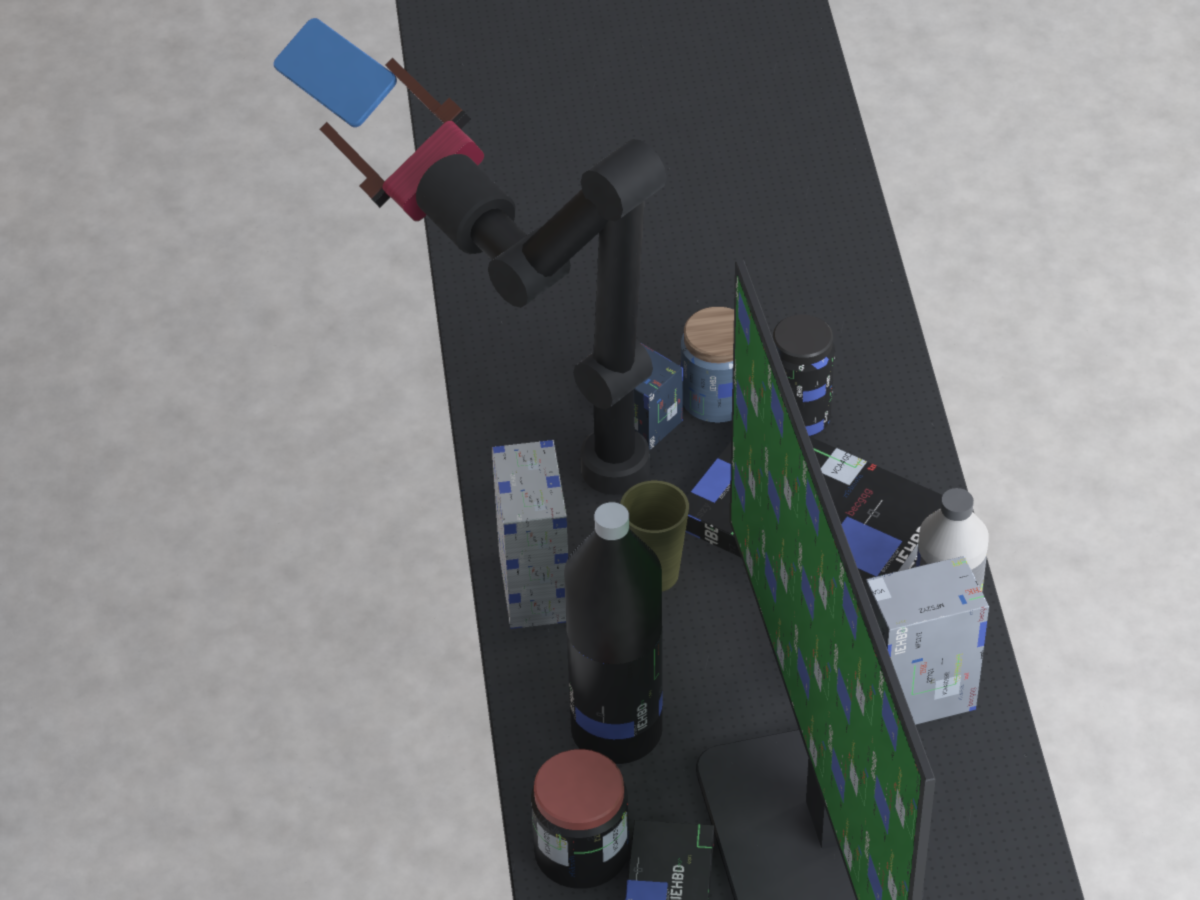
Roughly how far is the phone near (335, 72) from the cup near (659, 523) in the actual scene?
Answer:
About 0.57 m.
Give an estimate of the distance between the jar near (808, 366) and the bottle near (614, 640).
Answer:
About 0.46 m.
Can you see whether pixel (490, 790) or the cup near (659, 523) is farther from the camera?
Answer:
Pixel (490, 790).
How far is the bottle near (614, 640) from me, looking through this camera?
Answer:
About 2.62 m.
